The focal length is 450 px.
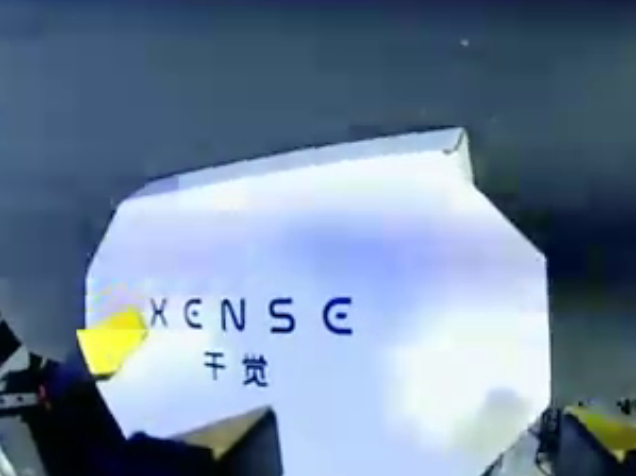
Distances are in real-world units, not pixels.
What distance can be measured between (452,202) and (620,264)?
0.351 feet

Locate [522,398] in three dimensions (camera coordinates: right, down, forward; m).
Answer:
(0.078, 0.064, 0.155)

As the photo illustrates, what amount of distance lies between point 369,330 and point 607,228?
0.423 feet

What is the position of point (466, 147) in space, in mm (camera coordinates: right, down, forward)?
(68, -42, 194)

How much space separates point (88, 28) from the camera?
0.253m

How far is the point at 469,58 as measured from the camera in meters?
0.180

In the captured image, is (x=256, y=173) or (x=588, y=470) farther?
(x=256, y=173)

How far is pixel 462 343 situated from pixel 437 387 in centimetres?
2.2

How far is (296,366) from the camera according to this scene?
0.199m

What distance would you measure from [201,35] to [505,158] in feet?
0.576

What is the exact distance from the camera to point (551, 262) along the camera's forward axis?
0.681 ft

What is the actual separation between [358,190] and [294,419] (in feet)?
0.361

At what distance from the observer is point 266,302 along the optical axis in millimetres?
208

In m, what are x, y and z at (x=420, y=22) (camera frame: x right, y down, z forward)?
(0.042, -0.098, 0.180)

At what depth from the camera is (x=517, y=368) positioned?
0.157m

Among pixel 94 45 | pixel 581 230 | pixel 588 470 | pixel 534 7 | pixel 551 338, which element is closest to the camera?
pixel 588 470

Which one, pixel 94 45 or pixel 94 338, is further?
pixel 94 45

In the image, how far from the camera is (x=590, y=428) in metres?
0.078

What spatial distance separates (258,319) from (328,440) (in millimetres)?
65

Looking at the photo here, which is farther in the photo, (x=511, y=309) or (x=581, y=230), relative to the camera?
(x=581, y=230)

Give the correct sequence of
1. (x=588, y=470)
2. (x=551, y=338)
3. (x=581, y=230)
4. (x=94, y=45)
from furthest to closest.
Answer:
(x=94, y=45), (x=551, y=338), (x=581, y=230), (x=588, y=470)

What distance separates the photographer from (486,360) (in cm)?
16.3

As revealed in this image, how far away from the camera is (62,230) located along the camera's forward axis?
367 mm
